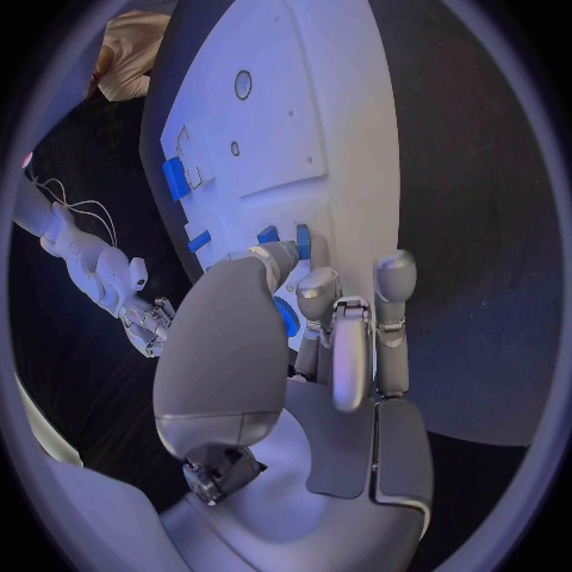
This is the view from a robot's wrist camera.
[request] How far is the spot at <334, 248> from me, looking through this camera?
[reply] 13.4 cm
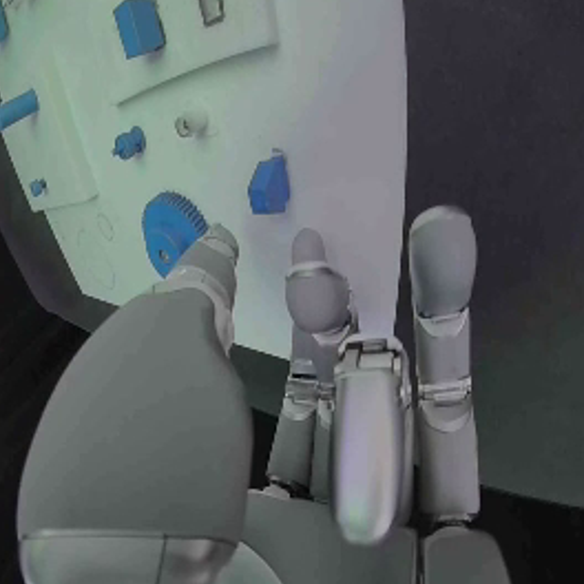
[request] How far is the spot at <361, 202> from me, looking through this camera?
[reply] 14.0 cm
